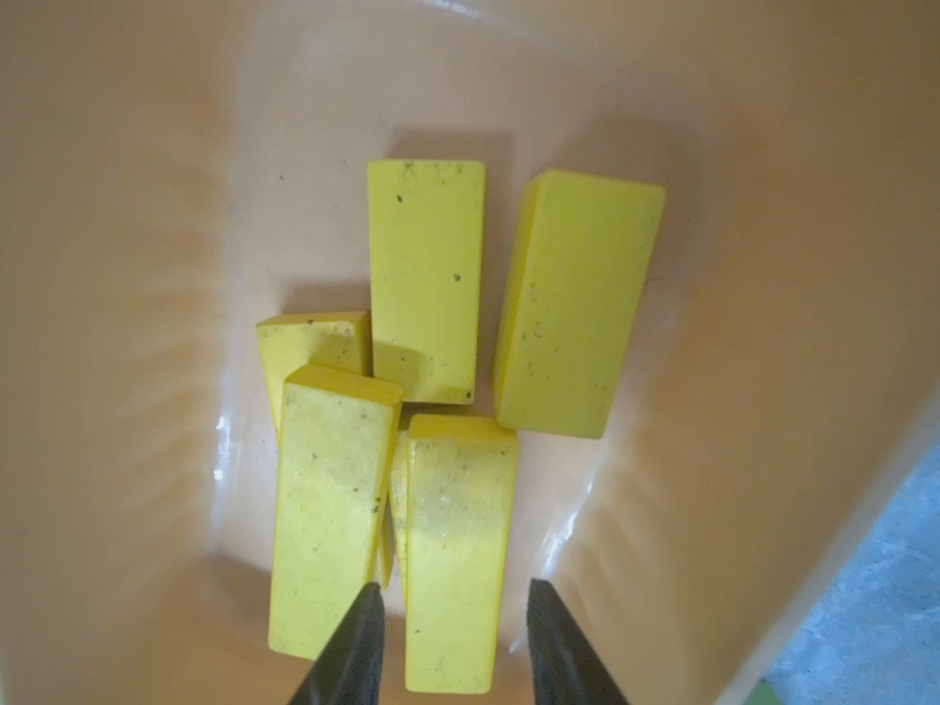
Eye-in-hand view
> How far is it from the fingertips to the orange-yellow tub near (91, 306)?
Roughly 0.105 metres.
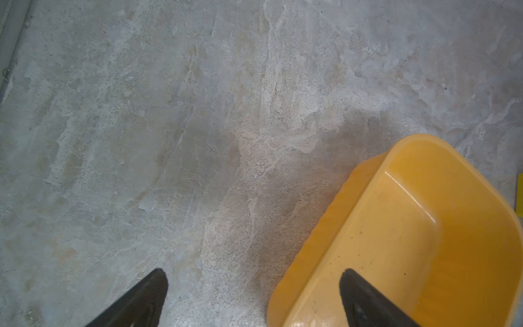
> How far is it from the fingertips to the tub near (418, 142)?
Roughly 0.187 metres.
